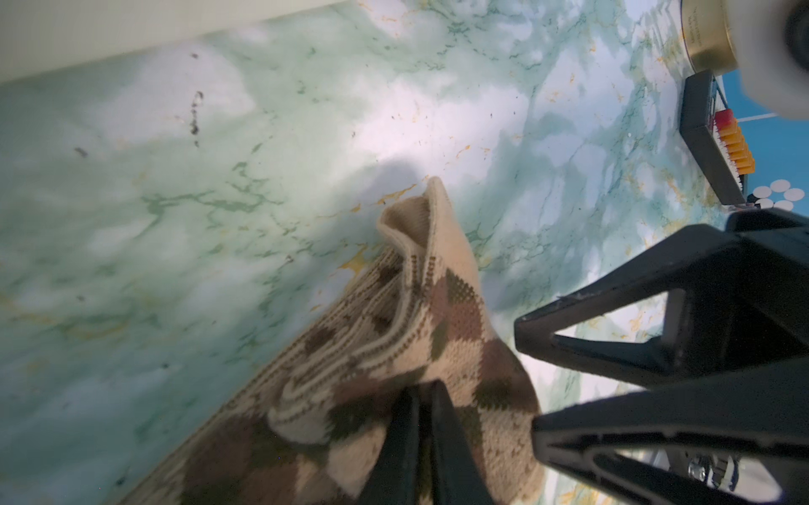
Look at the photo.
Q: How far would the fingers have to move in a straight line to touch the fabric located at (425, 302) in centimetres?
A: 4.0 cm
